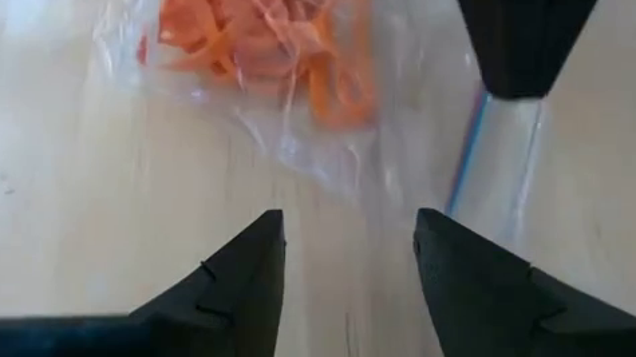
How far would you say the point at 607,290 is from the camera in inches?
5.09

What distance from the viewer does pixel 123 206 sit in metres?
0.156

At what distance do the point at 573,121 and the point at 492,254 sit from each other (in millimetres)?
89

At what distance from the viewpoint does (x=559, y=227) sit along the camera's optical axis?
0.136m

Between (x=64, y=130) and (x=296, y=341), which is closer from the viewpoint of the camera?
(x=296, y=341)

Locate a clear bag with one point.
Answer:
(335, 147)

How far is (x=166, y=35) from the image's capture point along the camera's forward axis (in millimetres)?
175

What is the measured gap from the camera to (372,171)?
5.86 inches

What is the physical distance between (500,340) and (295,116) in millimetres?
106

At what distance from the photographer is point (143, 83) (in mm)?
170

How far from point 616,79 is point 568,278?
0.235 feet

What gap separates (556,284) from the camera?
0.234 ft

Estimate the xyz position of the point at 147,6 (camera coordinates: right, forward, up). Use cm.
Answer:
(-7.2, 18.2, 7.3)

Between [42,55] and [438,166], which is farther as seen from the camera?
[42,55]

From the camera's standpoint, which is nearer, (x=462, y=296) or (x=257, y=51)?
(x=462, y=296)

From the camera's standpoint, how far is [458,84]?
0.154 m

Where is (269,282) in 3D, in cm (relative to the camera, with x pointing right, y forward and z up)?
(-0.9, 8.1, -1.9)
